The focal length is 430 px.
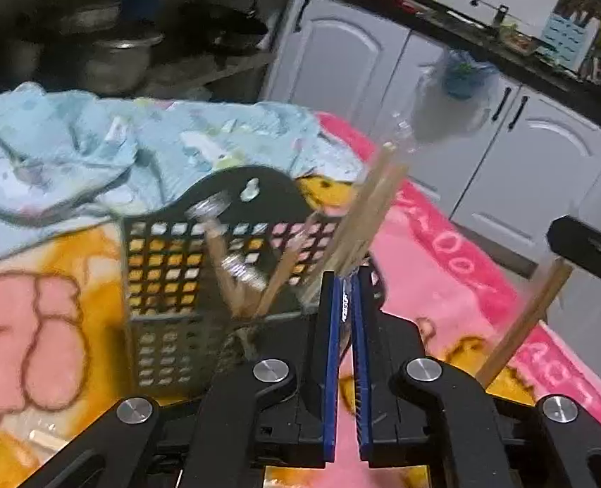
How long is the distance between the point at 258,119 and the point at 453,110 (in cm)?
91.3

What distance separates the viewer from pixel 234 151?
54.3 cm

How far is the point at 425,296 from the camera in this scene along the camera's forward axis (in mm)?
484

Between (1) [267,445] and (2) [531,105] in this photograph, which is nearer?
(1) [267,445]

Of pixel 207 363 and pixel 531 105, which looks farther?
pixel 531 105

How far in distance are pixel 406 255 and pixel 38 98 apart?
503 millimetres

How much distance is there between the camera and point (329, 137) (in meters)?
0.705

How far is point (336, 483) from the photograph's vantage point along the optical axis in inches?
11.47

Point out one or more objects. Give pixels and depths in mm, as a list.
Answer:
- dark perforated utensil holder (192, 292): 333 mm

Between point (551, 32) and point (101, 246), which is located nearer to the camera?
point (101, 246)

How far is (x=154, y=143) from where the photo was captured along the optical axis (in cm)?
47.6

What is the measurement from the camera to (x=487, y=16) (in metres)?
1.566

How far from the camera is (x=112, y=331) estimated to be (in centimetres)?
33.1

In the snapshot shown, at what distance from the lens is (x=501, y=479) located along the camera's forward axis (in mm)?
52

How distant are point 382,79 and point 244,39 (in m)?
0.486

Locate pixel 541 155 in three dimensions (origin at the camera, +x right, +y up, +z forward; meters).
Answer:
(0.818, 0.282, 1.294)

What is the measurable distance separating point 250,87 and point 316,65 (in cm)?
26.3

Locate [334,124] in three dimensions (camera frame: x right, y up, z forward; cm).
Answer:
(6.1, 21.8, 77.0)
